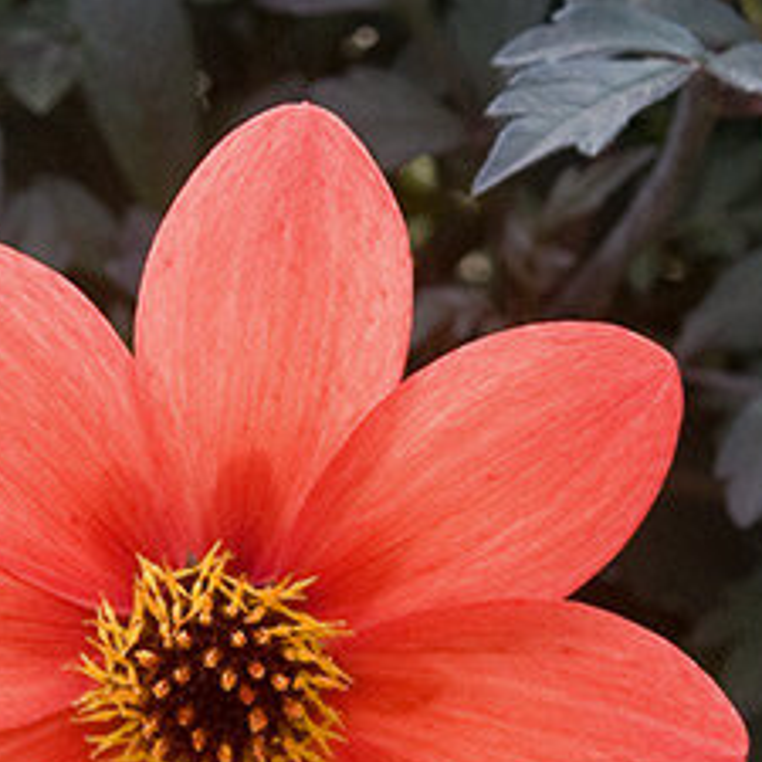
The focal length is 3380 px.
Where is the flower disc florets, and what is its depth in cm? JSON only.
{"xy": [211, 685], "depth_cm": 24.8}
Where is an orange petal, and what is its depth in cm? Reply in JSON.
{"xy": [272, 320], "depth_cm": 24.4}
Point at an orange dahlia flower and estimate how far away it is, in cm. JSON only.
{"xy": [211, 645], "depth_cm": 24.9}
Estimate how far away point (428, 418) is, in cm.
24.2
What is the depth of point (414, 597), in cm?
24.5
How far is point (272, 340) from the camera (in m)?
0.24
